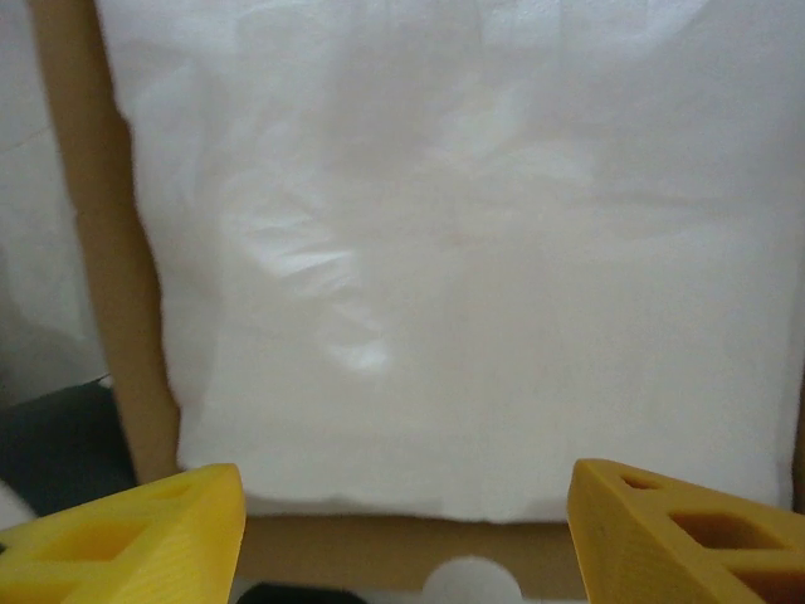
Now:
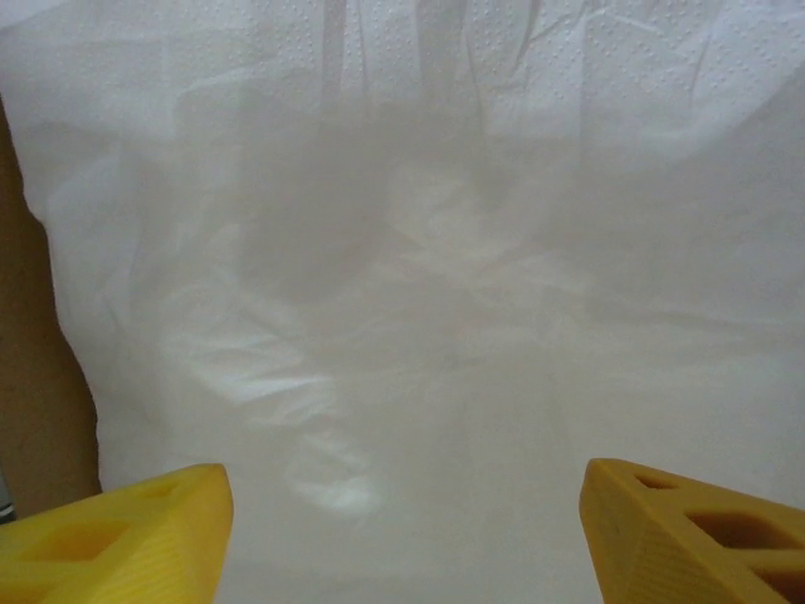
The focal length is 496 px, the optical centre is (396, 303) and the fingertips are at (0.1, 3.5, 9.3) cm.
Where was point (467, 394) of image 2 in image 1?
[467, 268]
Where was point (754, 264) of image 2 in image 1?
[701, 146]
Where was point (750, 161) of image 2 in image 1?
[695, 56]
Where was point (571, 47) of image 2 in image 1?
out of view
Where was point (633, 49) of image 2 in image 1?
out of view
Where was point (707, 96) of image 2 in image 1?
[659, 2]
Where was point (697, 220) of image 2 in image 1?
[654, 110]
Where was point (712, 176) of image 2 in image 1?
[665, 71]
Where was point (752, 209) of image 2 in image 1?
[698, 98]
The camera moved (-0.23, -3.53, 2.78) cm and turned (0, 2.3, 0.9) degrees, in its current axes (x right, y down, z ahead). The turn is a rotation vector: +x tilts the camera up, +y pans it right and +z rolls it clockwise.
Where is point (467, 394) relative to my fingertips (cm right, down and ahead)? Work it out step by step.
Match in image 1: (467, 268)
Lens distortion: small
Without the rotation = (467, 268) rotated by (0, -2.3, -0.9) degrees = (446, 267)
Parallax in y = 267 - 394 = -127 px
Pixels from centre = 267 - 303 = -36 px
Depth = (focal length · move down - pixels from centre · move ahead) / parallax = (496 · (-3.53) - (-36) · 2.78) / (-127) = (-1750.88 - (-100.08)) / (-127) = -1650.8 / (-127) = 13.0 cm
Right of the camera = (x - centre x) · depth / focal length = (467 - 396) · 13.0 / 496 = 1.9 cm
Down from the camera = (y - centre y) · depth / focal length = (394 - 303) · 13.0 / 496 = 2.4 cm
Offset = (right, down, depth) - fingertips = (1.9, 2.4, 13.0) - (0.1, 3.5, 9.3) = (1.8, -1.1, 3.7) cm
Is that point where the fingertips would close? no
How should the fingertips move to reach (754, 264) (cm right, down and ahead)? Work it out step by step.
Match in image 1: (701, 146)
Lens distortion: small
Without the rotation = (701, 146) rotated by (0, -2.3, -0.9) degrees = (672, 145)
Parallax in y = 145 - 264 = -119 px
Pixels from centre = 145 - 303 = -158 px
Depth = (focal length · move down - pixels from centre · move ahead) / parallax = (496 · (-3.53) - (-158) · 2.78) / (-119) = (-1750.88 - (-439.24)) / (-119) = -1311.64 / (-119) = 11.0 cm
Right of the camera = (x - centre x) · depth / focal length = (754 - 396) · 11.0 / 496 = 7.9 cm
Down from the camera = (y - centre y) · depth / focal length = (264 - 303) · 11.0 / 496 = -0.9 cm
Offset = (right, down, depth) - fingertips = (7.9, -0.9, 11.0) - (0.1, 3.5, 9.3) = (7.8, -4.4, 1.7) cm
Is that point where the fingertips would close? no
